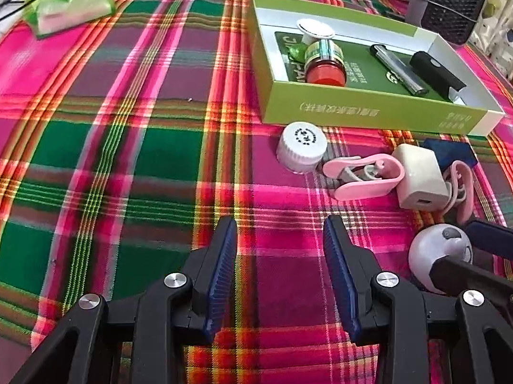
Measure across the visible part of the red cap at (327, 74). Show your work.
True span ≈ 2.6 cm
Opposite edges: (308, 72), (345, 76)
Span in pixels = √((345 − 308)² + (76 − 72)²) = 37 px
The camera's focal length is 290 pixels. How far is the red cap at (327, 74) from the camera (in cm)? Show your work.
Distance from the camera = focal length × true span ÷ span in pixels = 290 × 2.6 ÷ 37 = 20.4 cm
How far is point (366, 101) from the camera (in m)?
0.186
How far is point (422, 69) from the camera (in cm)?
27.8
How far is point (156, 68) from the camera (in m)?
0.208
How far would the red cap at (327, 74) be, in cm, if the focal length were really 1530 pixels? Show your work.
Distance from the camera = focal length × true span ÷ span in pixels = 1530 × 2.6 ÷ 37 = 107.5 cm
